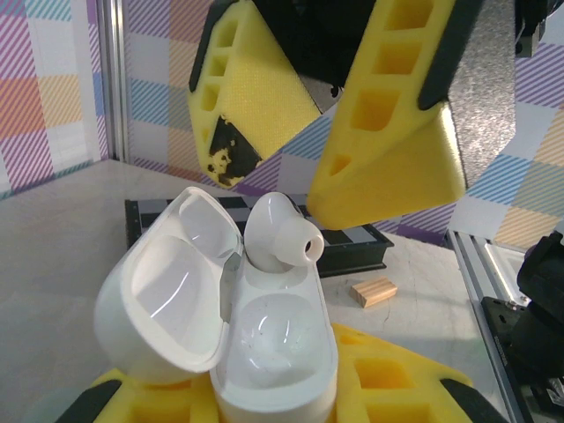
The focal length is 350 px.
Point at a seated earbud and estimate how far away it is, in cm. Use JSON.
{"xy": [283, 241], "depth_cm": 8.4}
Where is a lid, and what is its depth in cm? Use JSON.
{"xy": [161, 328], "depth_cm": 5.1}
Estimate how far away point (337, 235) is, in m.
0.502
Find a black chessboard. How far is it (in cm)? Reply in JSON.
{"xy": [355, 250], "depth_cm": 48.1}
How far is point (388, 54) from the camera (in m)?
0.079
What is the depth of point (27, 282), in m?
0.385
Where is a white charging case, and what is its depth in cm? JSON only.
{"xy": [269, 357], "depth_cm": 6.0}
